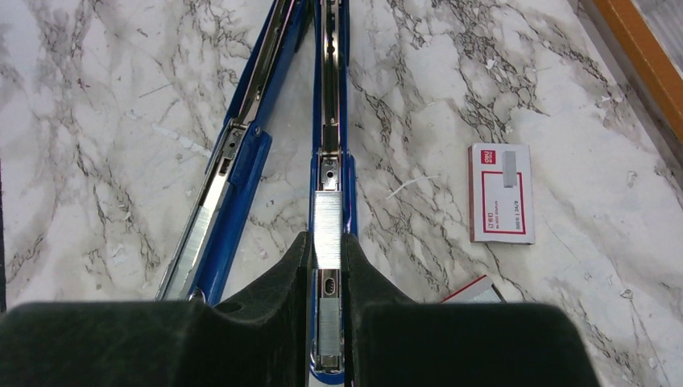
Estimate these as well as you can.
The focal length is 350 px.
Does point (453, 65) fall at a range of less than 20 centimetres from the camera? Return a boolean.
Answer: False
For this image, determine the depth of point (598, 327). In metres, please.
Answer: 0.220 metres.
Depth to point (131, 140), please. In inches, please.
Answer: 10.9 inches.
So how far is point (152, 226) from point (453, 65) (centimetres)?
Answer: 25.9 centimetres.
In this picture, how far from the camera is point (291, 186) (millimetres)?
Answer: 257 millimetres.
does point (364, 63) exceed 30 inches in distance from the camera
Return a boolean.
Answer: False
